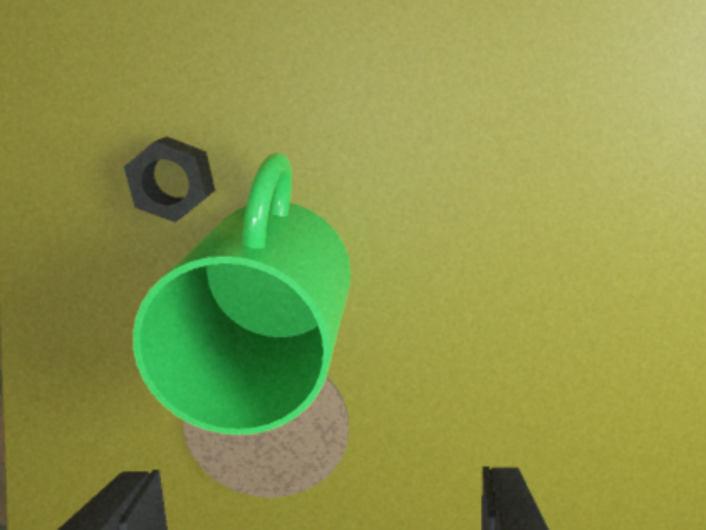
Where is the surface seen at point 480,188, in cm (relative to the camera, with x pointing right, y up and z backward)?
(7.4, 4.4, -39.9)

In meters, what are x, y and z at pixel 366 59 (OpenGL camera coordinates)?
(0.009, 0.111, -0.384)

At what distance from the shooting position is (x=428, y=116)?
0.39 metres

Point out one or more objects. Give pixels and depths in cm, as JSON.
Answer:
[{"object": "mug", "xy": [243, 317], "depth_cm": 43.1}, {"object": "coaster", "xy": [279, 450], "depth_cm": 45.7}, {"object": "nut", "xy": [155, 193], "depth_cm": 40.5}]

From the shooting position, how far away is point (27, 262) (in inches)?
17.15

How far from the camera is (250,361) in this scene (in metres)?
0.40

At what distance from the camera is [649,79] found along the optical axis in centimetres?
37.3

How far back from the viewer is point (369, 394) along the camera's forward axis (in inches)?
17.50

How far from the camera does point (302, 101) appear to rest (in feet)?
1.29

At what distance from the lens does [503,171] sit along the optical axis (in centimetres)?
39.5

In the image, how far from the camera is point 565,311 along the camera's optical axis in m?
0.42
